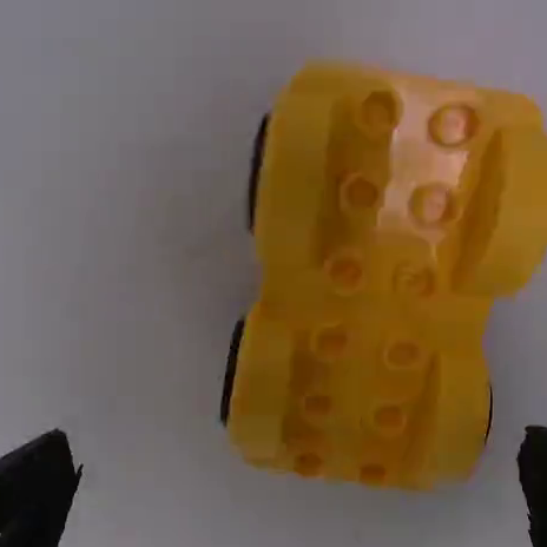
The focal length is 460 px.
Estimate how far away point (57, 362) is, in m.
0.134
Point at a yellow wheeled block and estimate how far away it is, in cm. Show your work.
Pixel: (406, 195)
Edges: (366, 482), (420, 78)
Span in the image = √((420 - 366)² + (482 - 78)²) = 408 px
Real span ≈ 8.7 cm
Distance = focal length · real span / span in the image = 460 · 8.7 / 408 = 9.8 cm
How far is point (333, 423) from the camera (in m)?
0.102
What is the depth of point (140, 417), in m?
0.139
